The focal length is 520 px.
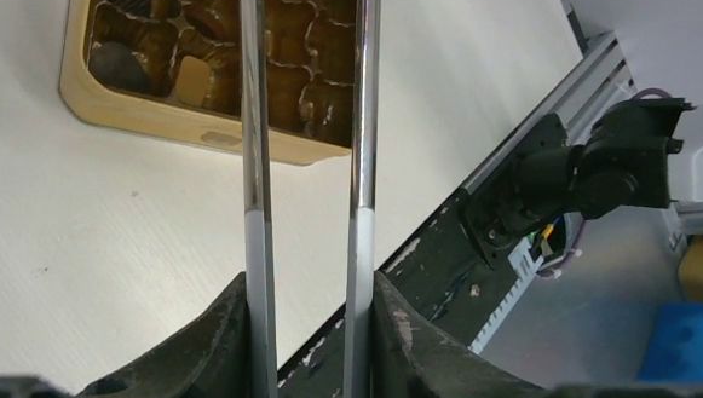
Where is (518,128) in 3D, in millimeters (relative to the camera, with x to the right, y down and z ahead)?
(172, -73, 558)

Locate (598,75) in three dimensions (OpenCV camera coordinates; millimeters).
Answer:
(306, -153, 675)

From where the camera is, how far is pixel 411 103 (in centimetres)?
46.1

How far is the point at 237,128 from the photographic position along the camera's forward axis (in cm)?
29.5

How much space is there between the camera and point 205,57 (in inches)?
11.84

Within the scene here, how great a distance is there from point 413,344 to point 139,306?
0.25 m

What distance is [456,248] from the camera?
47.5cm

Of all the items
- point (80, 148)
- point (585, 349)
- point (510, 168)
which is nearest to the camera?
point (80, 148)

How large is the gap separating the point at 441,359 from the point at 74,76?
0.804 ft

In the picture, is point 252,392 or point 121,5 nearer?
point 252,392

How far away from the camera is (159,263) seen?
0.31 m

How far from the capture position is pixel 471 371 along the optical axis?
80 millimetres

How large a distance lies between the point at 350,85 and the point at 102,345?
219 millimetres

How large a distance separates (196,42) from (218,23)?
18mm

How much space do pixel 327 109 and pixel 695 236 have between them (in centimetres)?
67.0

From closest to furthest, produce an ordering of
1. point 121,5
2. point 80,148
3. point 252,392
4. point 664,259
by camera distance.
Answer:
point 252,392
point 121,5
point 80,148
point 664,259

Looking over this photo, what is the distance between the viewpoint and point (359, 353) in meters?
0.12

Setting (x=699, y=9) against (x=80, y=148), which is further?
(x=699, y=9)

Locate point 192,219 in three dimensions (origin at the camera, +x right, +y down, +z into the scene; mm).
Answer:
(-100, 13, 324)

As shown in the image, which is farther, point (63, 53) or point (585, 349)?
point (585, 349)

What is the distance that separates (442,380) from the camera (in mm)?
76

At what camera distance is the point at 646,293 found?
0.70 m

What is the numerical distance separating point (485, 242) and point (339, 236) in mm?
165
